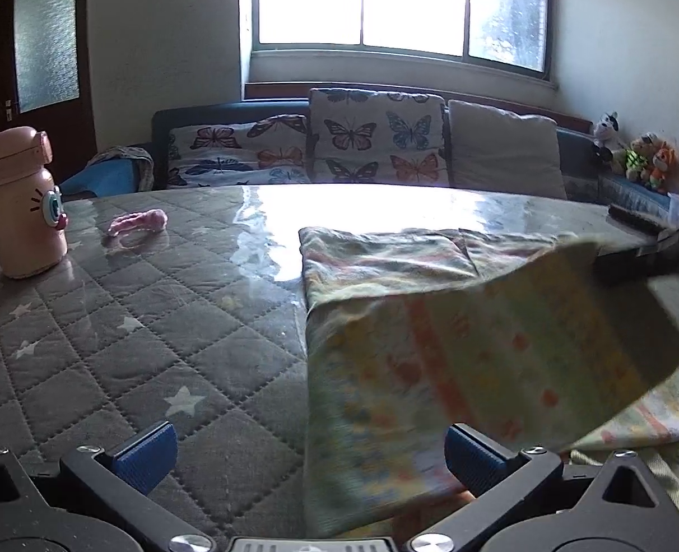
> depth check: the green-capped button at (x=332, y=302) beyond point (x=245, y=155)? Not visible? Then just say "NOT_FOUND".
NOT_FOUND
> Give a pixel on the quilted grey table, and its distance along the optical axis in metres. Not visible? Then just say "NOT_FOUND".
(x=96, y=335), 0.26 m
